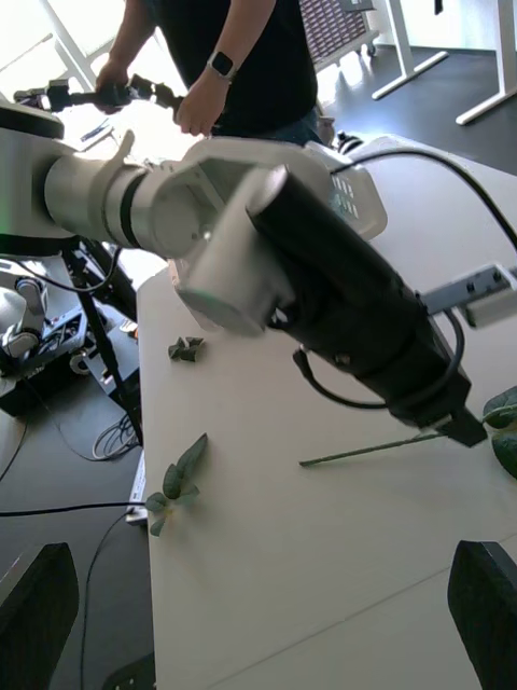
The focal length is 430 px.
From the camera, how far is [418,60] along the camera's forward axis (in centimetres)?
332.8

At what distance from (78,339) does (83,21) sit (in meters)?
2.840

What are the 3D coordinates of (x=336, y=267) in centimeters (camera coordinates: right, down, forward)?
(5.0, -4.7, 25.6)

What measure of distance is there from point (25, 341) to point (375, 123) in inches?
107.62

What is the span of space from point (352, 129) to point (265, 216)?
3.314 metres

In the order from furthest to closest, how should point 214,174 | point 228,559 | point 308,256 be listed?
point 228,559 > point 214,174 > point 308,256

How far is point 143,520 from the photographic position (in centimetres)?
148.2

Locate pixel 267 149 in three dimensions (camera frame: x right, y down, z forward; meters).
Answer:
(0.010, -0.134, 0.286)

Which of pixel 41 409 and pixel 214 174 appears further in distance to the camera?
pixel 41 409

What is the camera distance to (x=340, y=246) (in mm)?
250

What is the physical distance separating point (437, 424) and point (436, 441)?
0.120m

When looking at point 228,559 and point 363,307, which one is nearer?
point 363,307

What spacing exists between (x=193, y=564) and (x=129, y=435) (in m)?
1.514

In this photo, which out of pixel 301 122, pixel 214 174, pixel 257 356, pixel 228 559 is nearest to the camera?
pixel 214 174

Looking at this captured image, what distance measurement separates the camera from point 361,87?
359.4 centimetres

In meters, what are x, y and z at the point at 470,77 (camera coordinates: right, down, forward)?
(1.430, -1.776, 2.757)

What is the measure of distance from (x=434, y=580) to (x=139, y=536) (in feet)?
4.417

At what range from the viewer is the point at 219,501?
523mm

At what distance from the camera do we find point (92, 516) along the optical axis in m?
1.666

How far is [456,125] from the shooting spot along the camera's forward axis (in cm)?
241.8

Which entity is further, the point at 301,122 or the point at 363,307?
the point at 301,122

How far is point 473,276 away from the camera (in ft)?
1.061

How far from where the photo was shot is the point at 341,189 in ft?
2.516
